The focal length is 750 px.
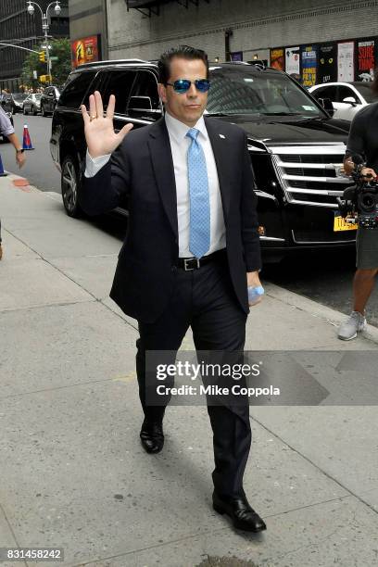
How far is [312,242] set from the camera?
6.59 metres

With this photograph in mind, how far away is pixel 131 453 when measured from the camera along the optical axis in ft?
12.3

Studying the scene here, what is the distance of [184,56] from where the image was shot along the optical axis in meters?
2.99

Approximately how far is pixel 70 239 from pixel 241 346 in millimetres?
5917

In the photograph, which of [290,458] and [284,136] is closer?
[290,458]

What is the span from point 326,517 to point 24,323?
3201mm

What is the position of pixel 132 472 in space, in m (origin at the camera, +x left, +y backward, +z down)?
(0.27, -3.56, 0.89)

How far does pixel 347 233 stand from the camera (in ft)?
22.0

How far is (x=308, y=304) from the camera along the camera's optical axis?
20.7 ft

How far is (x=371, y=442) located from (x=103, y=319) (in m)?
2.57

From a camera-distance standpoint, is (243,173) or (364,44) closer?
(243,173)

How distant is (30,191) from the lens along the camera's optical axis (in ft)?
42.2

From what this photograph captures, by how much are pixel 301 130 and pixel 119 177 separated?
4.41 metres

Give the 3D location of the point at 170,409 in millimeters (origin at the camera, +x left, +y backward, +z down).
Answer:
(106, -4215, 706)

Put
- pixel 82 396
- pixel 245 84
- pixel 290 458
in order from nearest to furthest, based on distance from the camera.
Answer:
1. pixel 290 458
2. pixel 82 396
3. pixel 245 84

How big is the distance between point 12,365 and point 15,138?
133 inches

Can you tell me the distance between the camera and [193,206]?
3.06 m

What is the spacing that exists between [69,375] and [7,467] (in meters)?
1.17

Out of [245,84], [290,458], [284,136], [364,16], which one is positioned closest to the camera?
[290,458]

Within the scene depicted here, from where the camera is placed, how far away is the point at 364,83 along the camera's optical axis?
17.7 meters

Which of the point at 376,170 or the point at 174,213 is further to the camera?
the point at 376,170

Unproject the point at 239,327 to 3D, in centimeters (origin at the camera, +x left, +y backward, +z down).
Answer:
(-21, -321, 19)

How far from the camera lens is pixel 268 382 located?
4684 mm
